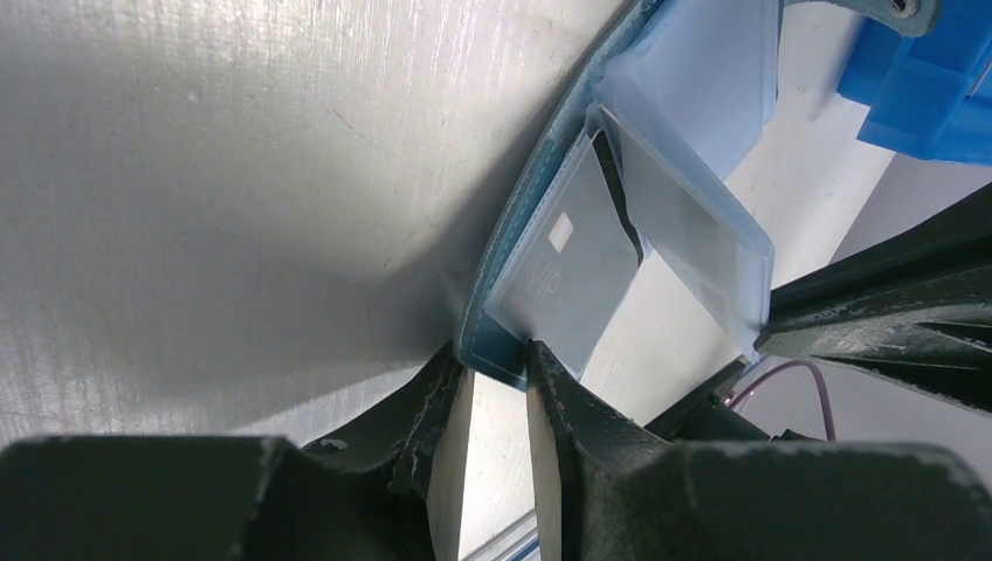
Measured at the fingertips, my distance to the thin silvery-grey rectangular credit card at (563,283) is 0.03 m.
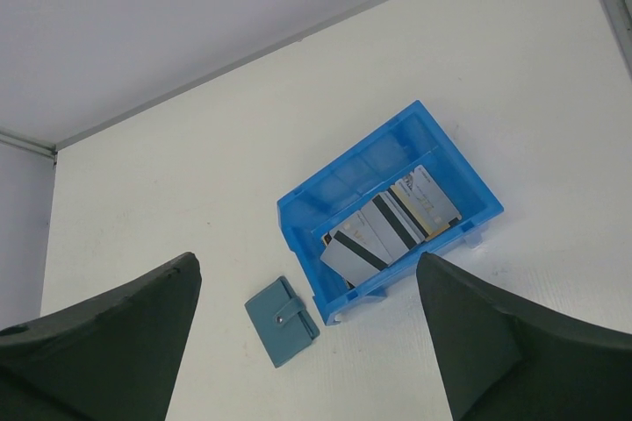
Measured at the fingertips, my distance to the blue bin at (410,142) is 0.35 m.
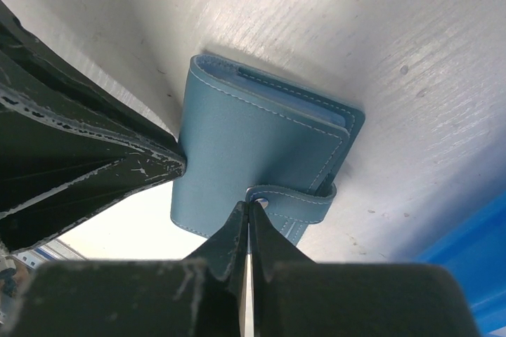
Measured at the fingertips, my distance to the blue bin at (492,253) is 0.10 m.
